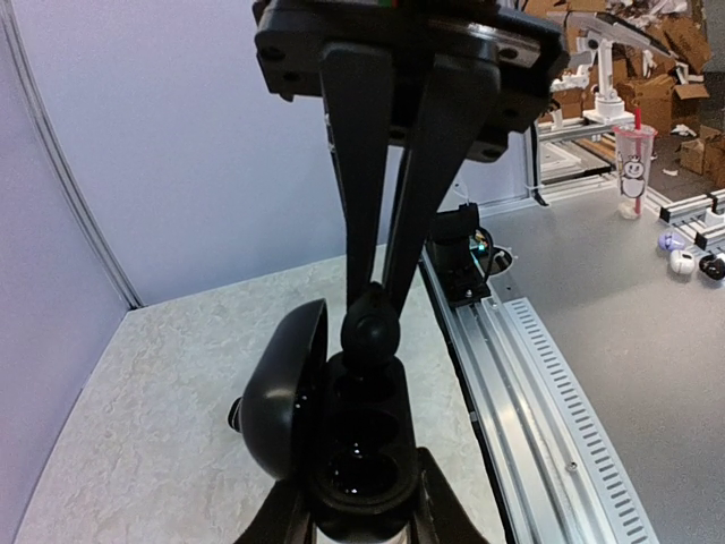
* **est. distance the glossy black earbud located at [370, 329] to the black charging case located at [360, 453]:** 3.3 cm
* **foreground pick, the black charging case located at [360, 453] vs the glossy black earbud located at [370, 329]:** The black charging case
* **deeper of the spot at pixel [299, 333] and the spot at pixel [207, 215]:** The spot at pixel [207, 215]
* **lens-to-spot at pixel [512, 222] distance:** 73.8 cm
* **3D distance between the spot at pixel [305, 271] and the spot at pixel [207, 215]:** 25.4 cm
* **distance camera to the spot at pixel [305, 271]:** 78.4 cm
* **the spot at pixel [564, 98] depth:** 108.7 cm
